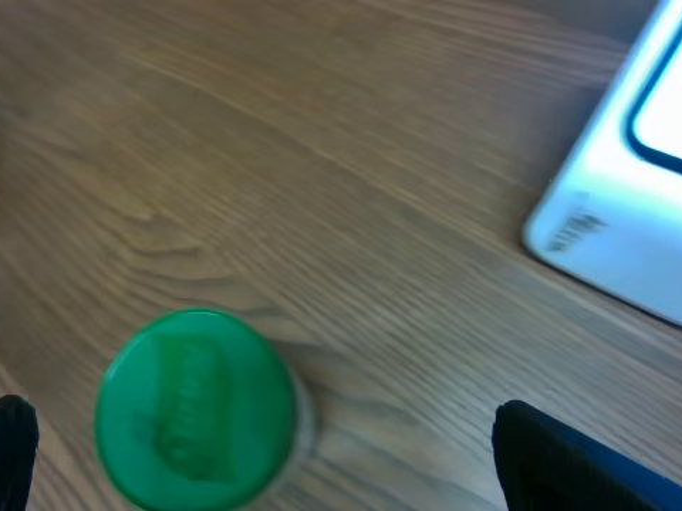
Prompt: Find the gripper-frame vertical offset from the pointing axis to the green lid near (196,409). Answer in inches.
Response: Move 1.4 in down.

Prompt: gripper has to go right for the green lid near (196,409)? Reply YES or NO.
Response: NO.

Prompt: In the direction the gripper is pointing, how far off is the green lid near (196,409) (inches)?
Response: 1.6 in or so.

